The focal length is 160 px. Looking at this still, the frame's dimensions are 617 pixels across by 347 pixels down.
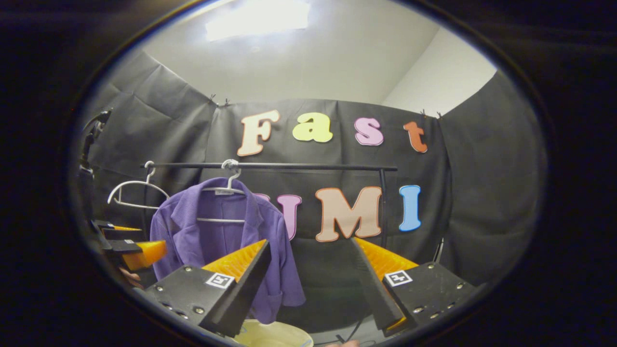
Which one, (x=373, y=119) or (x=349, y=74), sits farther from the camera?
(x=349, y=74)

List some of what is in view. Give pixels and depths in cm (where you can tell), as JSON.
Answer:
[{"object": "cream laundry hamper", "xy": [270, 335]}, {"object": "purple ribbed jacket", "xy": [219, 241], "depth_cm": 33.9}, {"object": "empty white hanger", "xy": [132, 190]}]

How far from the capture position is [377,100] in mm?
1794

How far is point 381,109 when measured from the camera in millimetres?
989

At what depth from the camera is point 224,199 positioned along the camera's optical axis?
38.2 cm

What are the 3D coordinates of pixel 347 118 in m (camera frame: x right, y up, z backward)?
(0.252, 0.441, -0.942)

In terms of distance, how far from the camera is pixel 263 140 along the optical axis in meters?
0.861

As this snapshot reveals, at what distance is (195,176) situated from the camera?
69.4 cm

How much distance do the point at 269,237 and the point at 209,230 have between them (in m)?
0.193

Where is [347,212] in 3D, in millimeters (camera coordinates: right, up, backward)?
(188, -197, -726)

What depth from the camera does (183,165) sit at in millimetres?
373

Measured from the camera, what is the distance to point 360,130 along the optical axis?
2.982ft

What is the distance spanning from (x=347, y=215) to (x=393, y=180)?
1.155 feet

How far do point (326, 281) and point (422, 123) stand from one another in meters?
1.432

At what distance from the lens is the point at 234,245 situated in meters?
0.362

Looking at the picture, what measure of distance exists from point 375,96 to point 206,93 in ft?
6.579

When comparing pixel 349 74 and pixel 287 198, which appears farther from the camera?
pixel 349 74

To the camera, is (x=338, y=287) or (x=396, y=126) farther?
(x=396, y=126)
